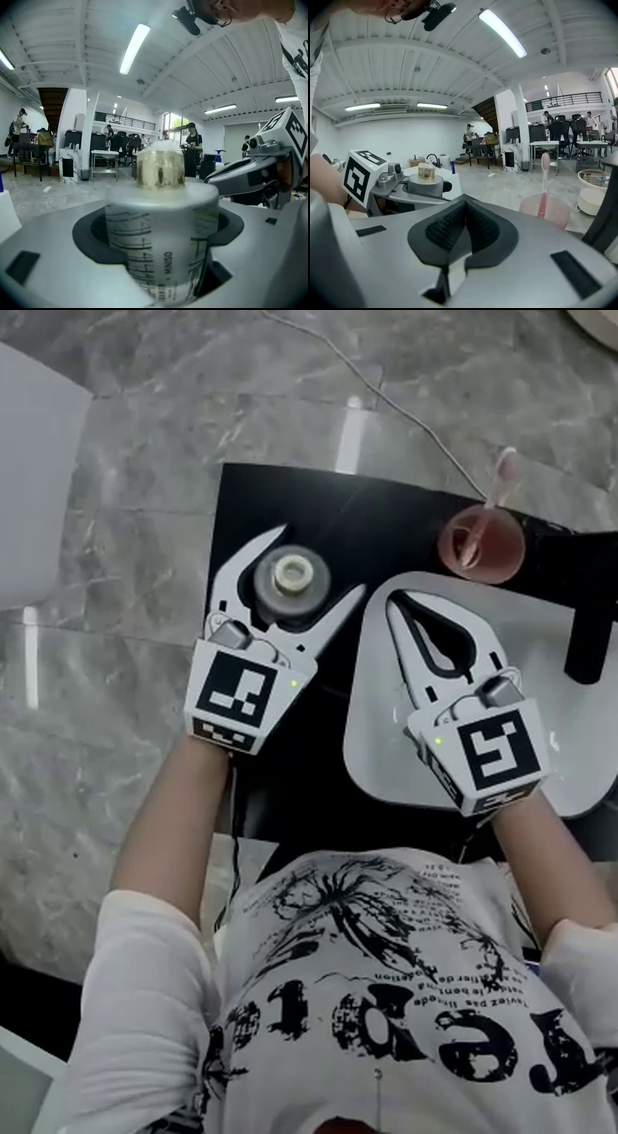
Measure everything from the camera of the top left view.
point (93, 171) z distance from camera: 8.0 feet.
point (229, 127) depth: 13.7 feet.
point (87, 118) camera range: 7.9 feet.
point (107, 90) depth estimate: 8.6 feet.
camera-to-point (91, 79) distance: 7.3 feet.
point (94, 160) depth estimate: 8.8 feet.
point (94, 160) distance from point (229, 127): 22.3 feet.
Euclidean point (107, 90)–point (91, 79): 2.4 feet.
